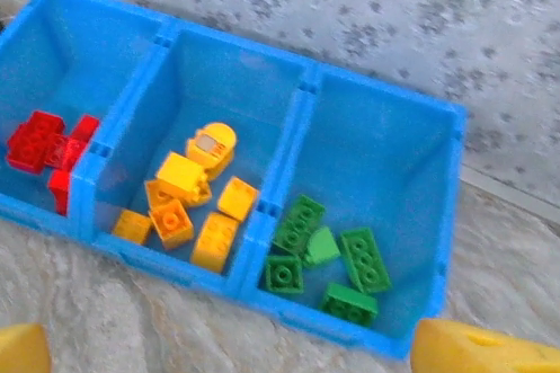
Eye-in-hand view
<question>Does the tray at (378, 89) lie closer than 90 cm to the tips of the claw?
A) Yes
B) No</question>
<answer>A)</answer>
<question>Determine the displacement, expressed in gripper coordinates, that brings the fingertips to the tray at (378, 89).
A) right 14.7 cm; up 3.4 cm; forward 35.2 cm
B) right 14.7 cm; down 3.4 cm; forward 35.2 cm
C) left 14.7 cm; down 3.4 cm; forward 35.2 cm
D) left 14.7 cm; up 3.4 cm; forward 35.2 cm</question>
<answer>B)</answer>
